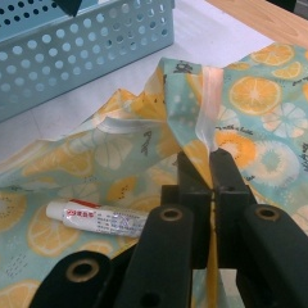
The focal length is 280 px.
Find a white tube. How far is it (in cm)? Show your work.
Location: (97, 217)
Endpoints: (93, 232), (97, 205)
Span in the image = sqrt((97 - 93)^2 + (232 - 205)^2) = 27 px
Real span ≈ 2.0 cm
Distance from the camera = focal length * real span / span in the image = 280 * 2.0 / 27 = 20.7 cm
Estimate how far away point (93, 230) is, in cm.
20.9
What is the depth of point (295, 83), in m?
0.29
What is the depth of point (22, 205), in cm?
24.1
